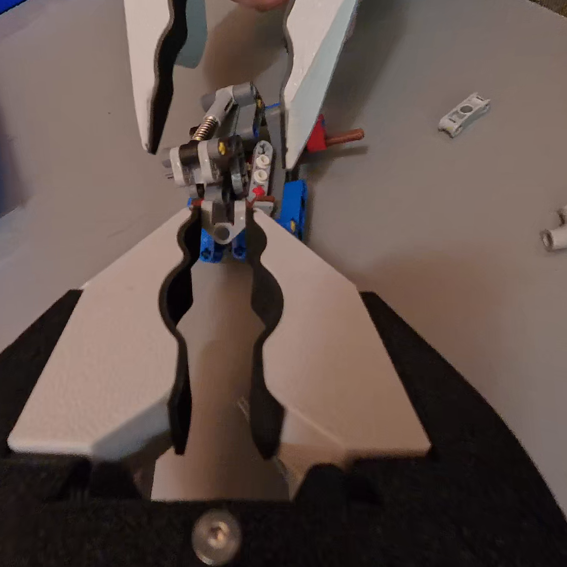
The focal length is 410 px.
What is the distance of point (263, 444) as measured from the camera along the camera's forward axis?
82 millimetres

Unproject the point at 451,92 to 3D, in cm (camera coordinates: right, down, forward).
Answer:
(7.7, -9.1, 20.4)

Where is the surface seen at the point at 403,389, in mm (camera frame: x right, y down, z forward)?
(20, 19, 79)

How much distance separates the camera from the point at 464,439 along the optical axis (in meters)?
0.073

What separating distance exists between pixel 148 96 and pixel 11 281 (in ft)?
0.426

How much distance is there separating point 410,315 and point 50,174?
0.217m

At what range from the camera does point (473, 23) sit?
0.219 meters

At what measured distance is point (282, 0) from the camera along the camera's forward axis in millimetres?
195

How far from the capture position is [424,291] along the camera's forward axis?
0.167 m

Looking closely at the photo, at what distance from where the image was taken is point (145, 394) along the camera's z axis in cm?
7.0

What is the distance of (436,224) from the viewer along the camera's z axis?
177 mm

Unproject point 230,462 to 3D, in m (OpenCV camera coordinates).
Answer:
(-0.021, 0.065, 0.152)

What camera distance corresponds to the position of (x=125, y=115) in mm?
239

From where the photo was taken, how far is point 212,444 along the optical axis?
0.507 feet
